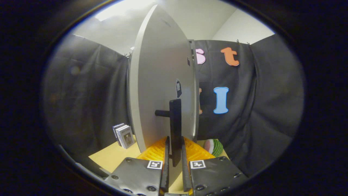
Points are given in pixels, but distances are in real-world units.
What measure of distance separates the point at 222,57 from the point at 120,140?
4.574 ft

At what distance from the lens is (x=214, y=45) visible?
2.524 ft

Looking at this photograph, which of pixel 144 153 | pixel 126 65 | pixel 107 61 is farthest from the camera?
pixel 126 65

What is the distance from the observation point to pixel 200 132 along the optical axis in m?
0.951

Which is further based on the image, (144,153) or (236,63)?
(236,63)

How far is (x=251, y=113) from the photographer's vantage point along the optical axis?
730mm

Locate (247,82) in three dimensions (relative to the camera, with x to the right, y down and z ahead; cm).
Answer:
(75.1, -22.6, 70.1)

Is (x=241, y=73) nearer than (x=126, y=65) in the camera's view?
Yes

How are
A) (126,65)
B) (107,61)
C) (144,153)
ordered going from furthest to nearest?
(126,65) > (107,61) > (144,153)

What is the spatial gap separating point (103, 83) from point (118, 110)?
1.331ft

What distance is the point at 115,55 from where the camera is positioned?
2.546 ft

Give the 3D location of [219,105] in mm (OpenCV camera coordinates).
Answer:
(452, 44, 861)

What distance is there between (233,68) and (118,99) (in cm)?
137.2

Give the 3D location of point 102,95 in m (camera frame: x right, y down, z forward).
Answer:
(-0.771, -0.077, 0.691)

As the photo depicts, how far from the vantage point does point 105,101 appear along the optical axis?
0.728 m

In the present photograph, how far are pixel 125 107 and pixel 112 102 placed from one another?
22.6cm

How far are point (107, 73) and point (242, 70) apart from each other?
149.0cm

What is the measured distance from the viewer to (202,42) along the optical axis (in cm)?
80.7

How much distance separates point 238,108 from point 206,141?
517 millimetres

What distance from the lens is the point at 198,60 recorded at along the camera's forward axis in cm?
85.9

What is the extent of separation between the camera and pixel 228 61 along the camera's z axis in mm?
752

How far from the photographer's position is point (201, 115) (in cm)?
92.7

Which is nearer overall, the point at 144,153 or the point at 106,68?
the point at 144,153
